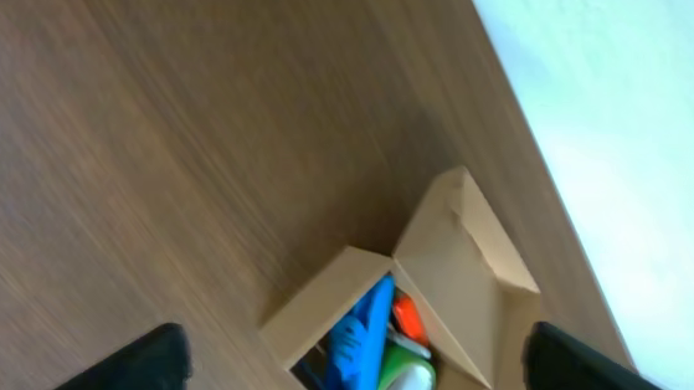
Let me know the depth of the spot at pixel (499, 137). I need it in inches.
22 in

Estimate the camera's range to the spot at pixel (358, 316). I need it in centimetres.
39 cm

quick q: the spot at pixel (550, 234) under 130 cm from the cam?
yes

